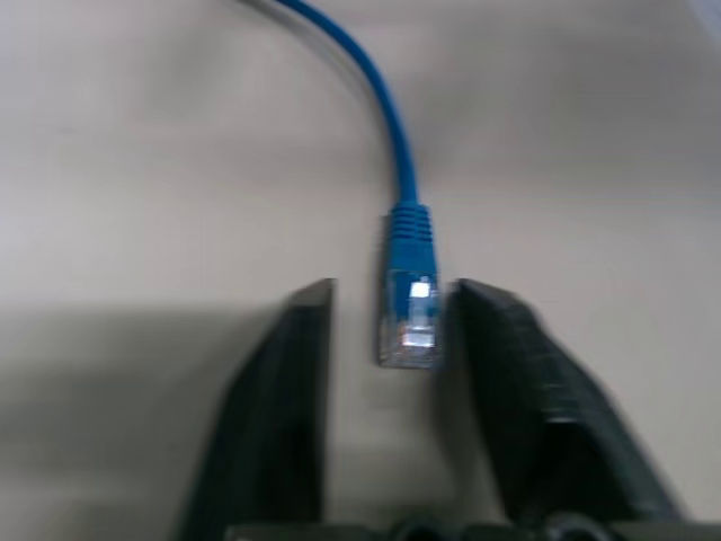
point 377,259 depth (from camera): 10.6 centimeters.
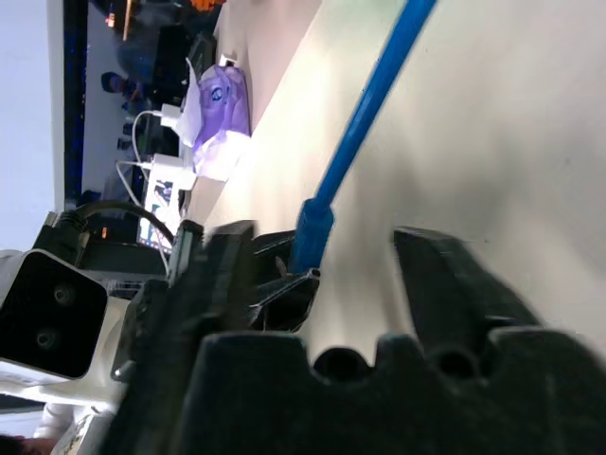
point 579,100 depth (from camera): 11.7 centimeters.
